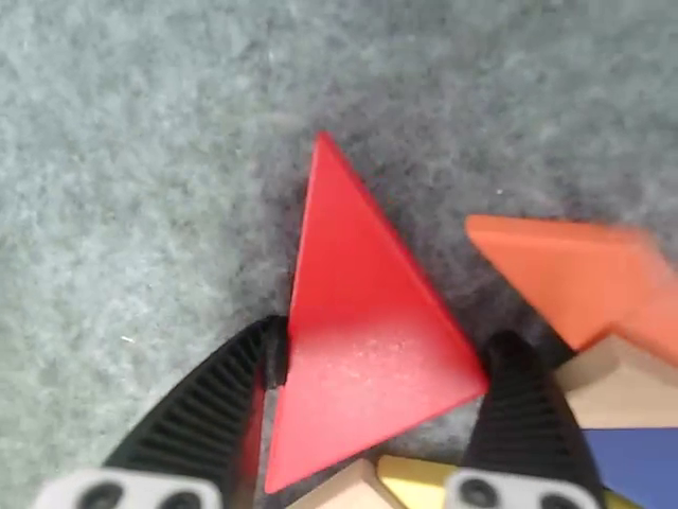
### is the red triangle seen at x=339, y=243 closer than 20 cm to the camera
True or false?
true

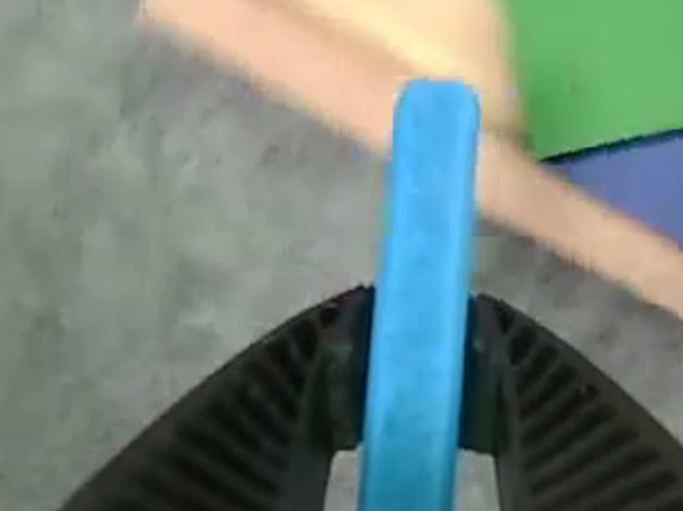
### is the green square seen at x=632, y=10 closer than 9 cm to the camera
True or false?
false

